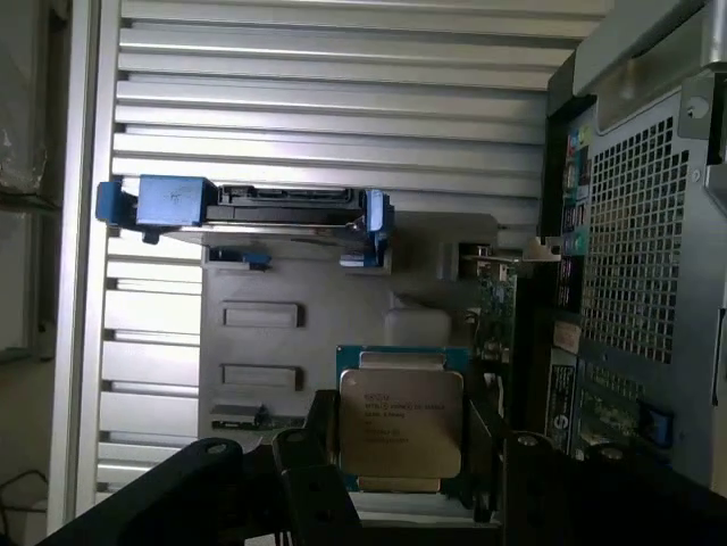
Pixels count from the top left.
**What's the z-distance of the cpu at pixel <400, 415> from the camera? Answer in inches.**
Approximately 5.6 inches.

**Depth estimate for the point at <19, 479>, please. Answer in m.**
Approximately 1.191 meters.

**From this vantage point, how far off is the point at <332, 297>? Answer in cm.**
Approximately 32.9 centimeters.

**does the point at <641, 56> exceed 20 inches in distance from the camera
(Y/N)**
N.

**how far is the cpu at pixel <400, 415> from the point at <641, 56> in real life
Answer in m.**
Approximately 0.219 meters.

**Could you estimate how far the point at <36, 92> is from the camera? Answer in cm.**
Approximately 107.3 centimeters.

